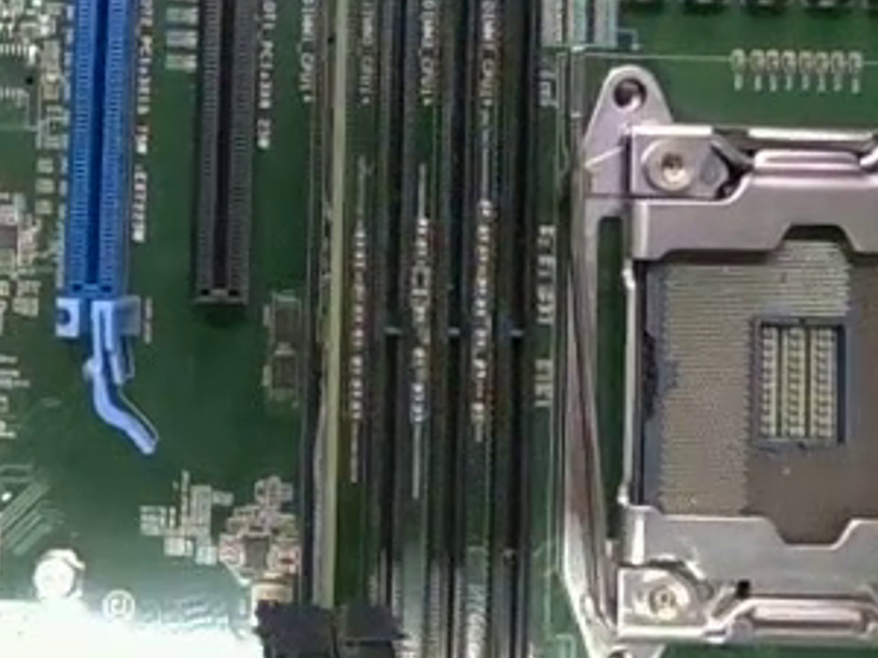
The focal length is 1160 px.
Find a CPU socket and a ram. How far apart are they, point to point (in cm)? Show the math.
CPU socket: pixel (797, 375), depth ~ 18.9 cm
Ram: pixel (335, 232), depth ~ 19.3 cm
Gap in the image plane ~ 7.9 cm
Depth gap = 19.3 - 18.9 = 0.4 cm
Distance = sqrt(gap in the image plane**2 + depth gap**2) = sqrt(7.9**2 + 0.4**2) = 7.9 cm
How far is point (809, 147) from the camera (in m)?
0.189
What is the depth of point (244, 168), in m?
0.193
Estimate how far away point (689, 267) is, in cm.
18.9
